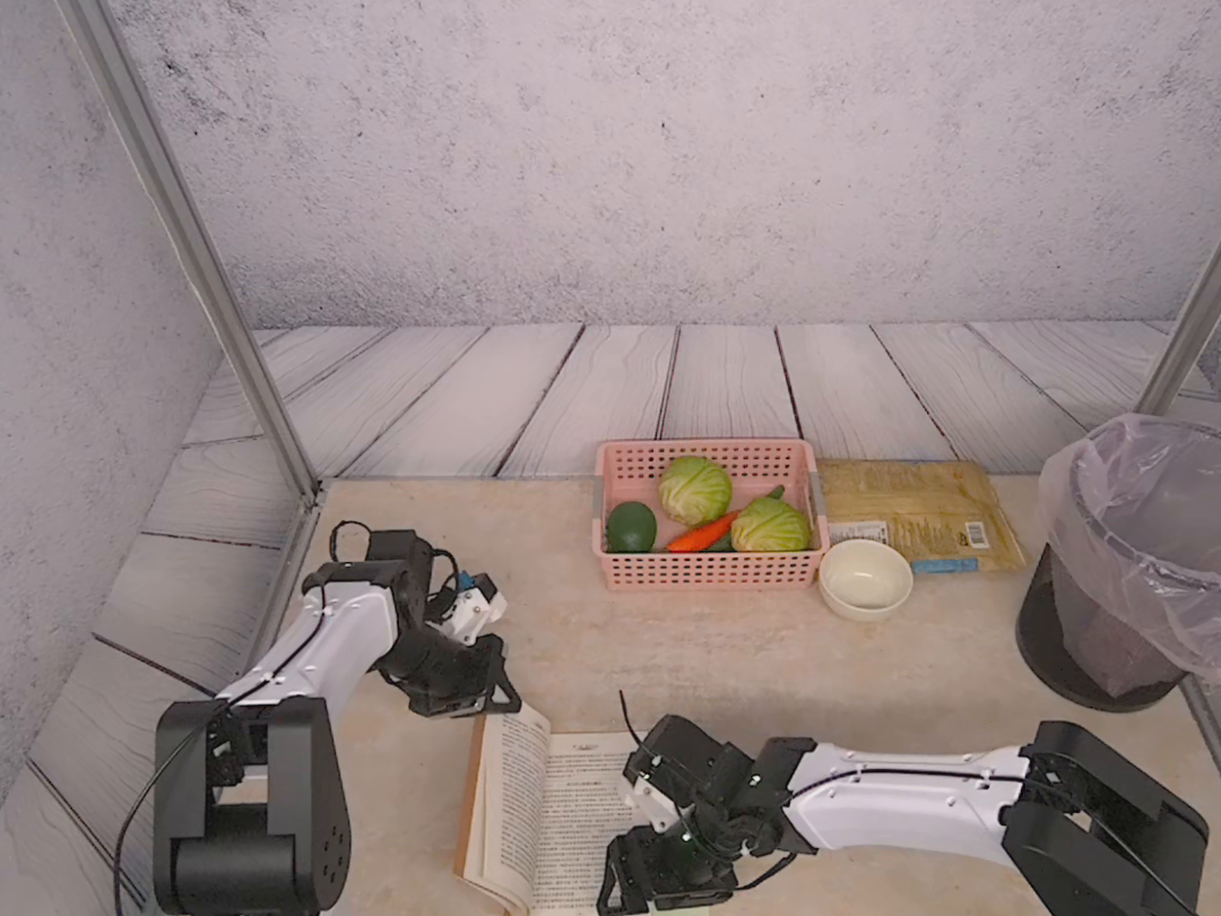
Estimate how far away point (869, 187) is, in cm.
94.9
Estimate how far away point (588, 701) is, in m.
1.008
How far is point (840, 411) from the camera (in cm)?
118.3
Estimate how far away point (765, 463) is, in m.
1.200
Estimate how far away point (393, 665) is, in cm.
76.2
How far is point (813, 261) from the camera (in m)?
1.015
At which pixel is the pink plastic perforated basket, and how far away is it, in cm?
(624, 472), 121.0 cm
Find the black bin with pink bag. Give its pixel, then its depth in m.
(1177, 549), 0.936 m
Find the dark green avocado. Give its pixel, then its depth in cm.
(631, 527), 112.5 cm
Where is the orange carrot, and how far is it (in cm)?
(695, 539), 114.1 cm
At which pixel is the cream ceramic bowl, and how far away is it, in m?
(860, 579), 1.082 m
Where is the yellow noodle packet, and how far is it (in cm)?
(949, 517), 116.3 cm
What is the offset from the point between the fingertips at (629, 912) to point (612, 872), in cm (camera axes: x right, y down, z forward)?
-1.4, -5.2, -3.8
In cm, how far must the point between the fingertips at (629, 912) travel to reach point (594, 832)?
9.7
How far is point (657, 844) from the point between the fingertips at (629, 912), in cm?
10.2
